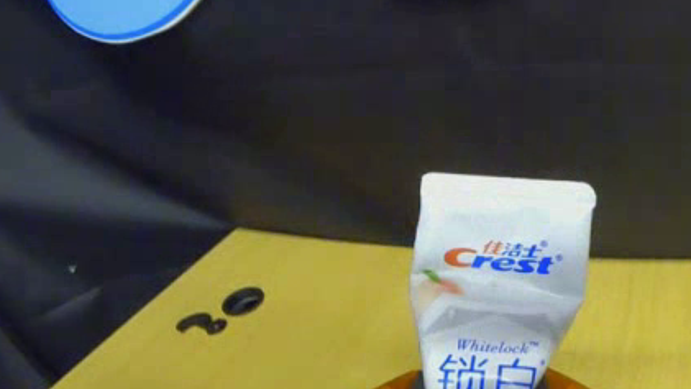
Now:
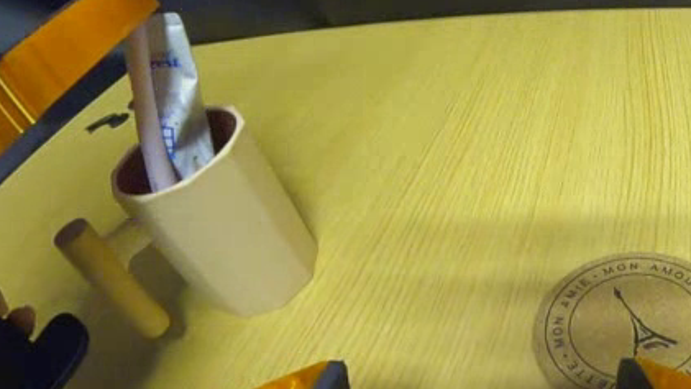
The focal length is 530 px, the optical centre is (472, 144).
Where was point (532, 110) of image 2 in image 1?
out of view
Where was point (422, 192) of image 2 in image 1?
out of view
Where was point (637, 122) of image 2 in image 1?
out of view
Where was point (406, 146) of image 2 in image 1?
out of view
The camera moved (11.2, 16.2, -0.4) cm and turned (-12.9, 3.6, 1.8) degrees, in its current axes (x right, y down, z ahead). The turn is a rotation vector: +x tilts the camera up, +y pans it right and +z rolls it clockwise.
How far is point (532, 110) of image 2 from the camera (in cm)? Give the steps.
Same point in image 1: out of view, so can't triangulate
Depth by eye ≈ 37.4 cm
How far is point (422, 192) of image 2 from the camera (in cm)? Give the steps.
Same point in image 1: out of view, so can't triangulate
Depth by eye ≈ 32.0 cm
